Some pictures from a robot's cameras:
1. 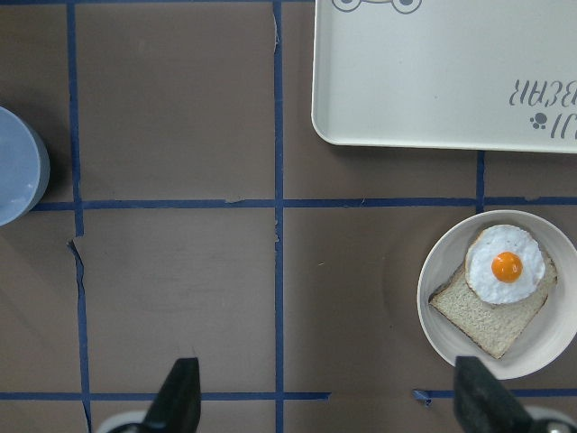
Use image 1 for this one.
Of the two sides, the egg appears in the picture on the right.
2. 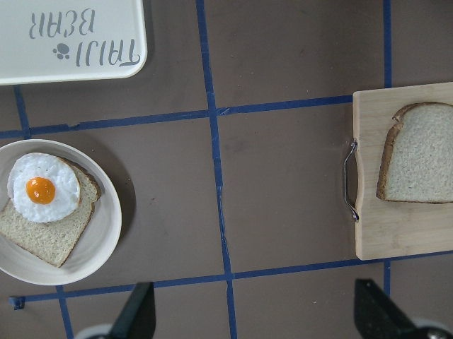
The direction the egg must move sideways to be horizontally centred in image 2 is right.
